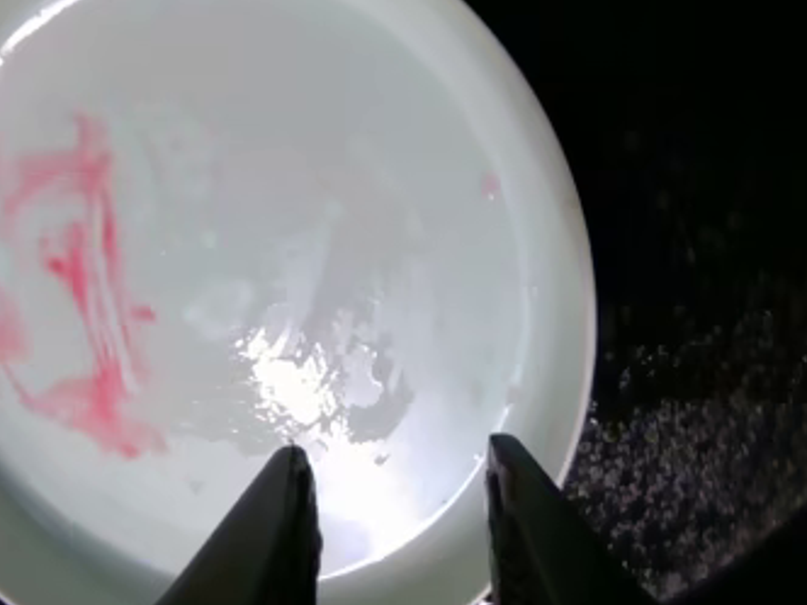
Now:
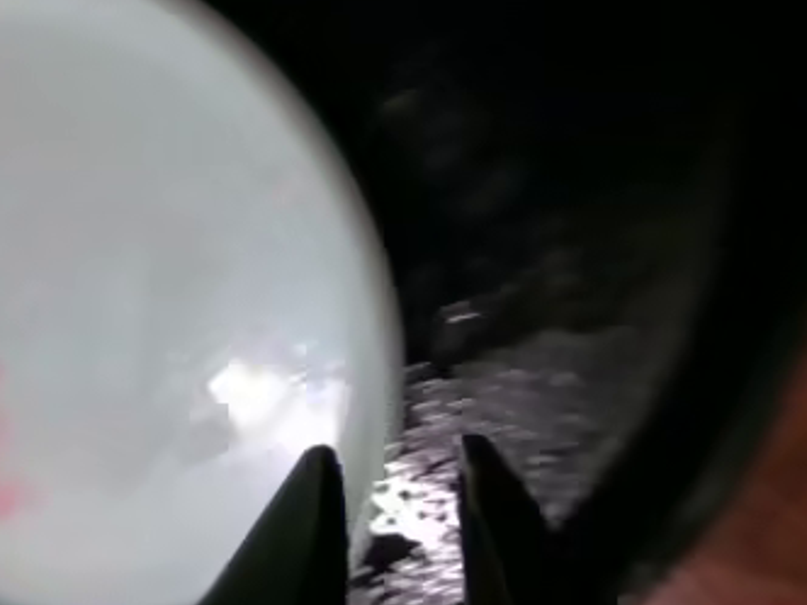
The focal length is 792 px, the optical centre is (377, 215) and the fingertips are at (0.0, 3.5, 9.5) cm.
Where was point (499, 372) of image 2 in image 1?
[674, 425]
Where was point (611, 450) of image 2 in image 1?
[771, 528]
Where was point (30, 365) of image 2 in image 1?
[189, 316]
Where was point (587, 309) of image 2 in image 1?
[776, 377]
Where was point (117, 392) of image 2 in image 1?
[272, 360]
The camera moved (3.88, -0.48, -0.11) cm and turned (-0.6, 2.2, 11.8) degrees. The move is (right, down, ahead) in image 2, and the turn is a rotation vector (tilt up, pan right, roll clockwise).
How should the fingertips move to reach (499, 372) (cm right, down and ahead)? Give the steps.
Match in image 1: (674, 425)
Lens distortion: small
Corrected for the turn = (674, 425) rotated by (0.6, -2.2, -11.8) degrees = (674, 352)
Shift in x = 674 - 499 = 175 px
Pixels from centre = 674 - 377 = 297 px
Depth = (focal length * move right - pixels from centre * move ahead) / shift = (792 * 3.88 - 297 * (-0.11)) / 175 = (3072.96 - (-32.67)) / 175 = 3105.63 / 175 = 17.7 cm
Right of the camera = (x - centre x) * depth / focal length = (499 - 377) * 17.7 / 792 = 2.7 cm
Down from the camera = (y - centre y) * depth / focal length = (372 - 215) * 17.7 / 792 = 3.5 cm
Offset = (right, down, depth) - fingertips = (2.7, 3.5, 17.7) - (0.0, 3.5, 9.5) = (2.7, 0.0, 8.2) cm
If I closed now, would that point be between the fingertips? no
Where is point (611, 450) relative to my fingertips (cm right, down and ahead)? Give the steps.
Match in image 1: (771, 528)
Lens distortion: small
Corrected for the turn = (771, 528) rotated by (0.6, -2.2, -11.8) degrees = (786, 431)
Shift in x = 786 - 611 = 175 px
Pixels from centre = 786 - 377 = 409 px
Depth = (focal length * move right - pixels from centre * move ahead) / shift = (792 * 3.88 - 409 * (-0.11)) / 175 = (3072.96 - (-44.99)) / 175 = 3117.95 / 175 = 17.8 cm
Right of the camera = (x - centre x) * depth / focal length = (611 - 377) * 17.8 / 792 = 5.3 cm
Down from the camera = (y - centre y) * depth / focal length = (450 - 215) * 17.8 / 792 = 5.3 cm
Offset = (right, down, depth) - fingertips = (5.3, 5.3, 17.8) - (0.0, 3.5, 9.5) = (5.3, 1.8, 8.3) cm
If I closed now, would that point be between the fingertips? no
